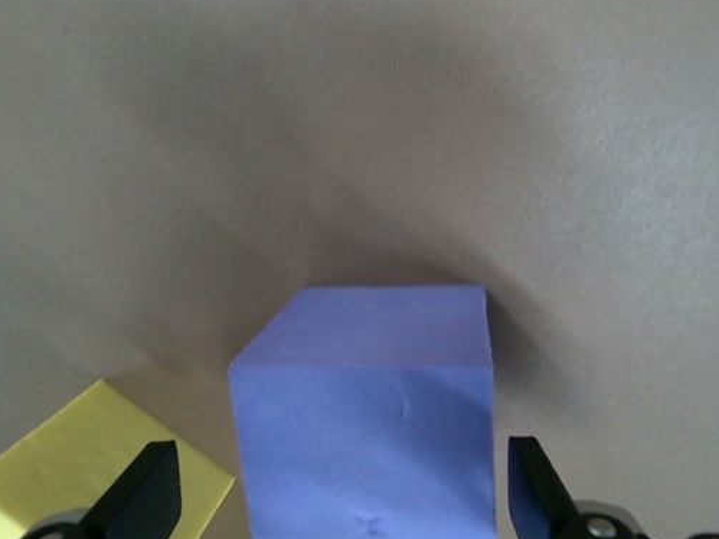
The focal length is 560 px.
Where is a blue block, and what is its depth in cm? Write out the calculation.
Pixel: (363, 388)
Endpoints: (239, 442), (492, 436)
Apparent size = sqrt((492 - 239)^2 + (442 - 436)^2) = 253 px
True size ≈ 5.9 cm
Depth = focal length * true size / apparent size = 560 * 5.9 / 253 = 13.1 cm
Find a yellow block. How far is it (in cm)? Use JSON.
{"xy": [68, 460], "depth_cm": 17.0}
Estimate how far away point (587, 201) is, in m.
0.161
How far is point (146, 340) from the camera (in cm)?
19.5
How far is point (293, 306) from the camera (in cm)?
16.4
